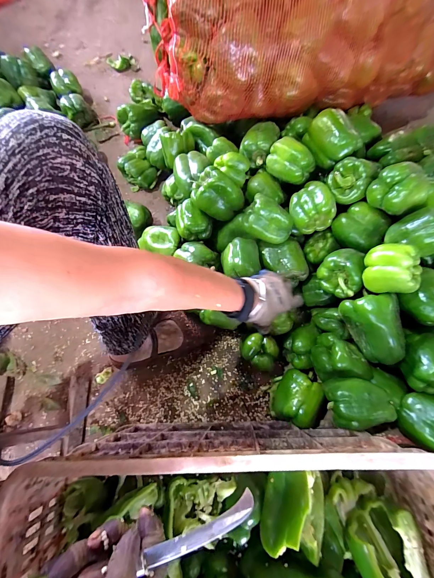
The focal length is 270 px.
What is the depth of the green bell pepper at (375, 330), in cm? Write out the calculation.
Endpoints: (371, 294), (371, 362)
Physical span: about 12.0 cm
Span in the image = 362 - 294 = 68 px
Distance from the camera = focal length * physical span / span in the image = 270 * 12.0 / 68 = 47.6 cm
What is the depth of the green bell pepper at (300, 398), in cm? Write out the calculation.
Endpoints: (298, 370), (278, 419)
Physical span: about 10.6 cm
Span in the image = sqrt((298 - 278)^2 + (419 - 370)^2) = 53 px
Distance from the camera = focal length * physical span / span in the image = 270 * 10.6 / 53 = 54.0 cm
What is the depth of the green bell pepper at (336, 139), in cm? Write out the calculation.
Endpoints: (322, 110), (352, 155)
Physical span: about 10.7 cm
Span in the image = sqrt((352 - 322)^2 + (155 - 110)^2) = 54 px
Distance from the camera = focal length * physical span / span in the image = 270 * 10.7 / 54 = 53.5 cm
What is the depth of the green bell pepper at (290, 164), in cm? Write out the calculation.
Endpoints: (270, 148), (310, 175)
Physical span: about 9.7 cm
Span in the image = sqrt((310 - 270)^2 + (175 - 148)^2) = 48 px
Distance from the camera = focal length * physical span / span in the image = 270 * 9.7 / 48 = 54.6 cm
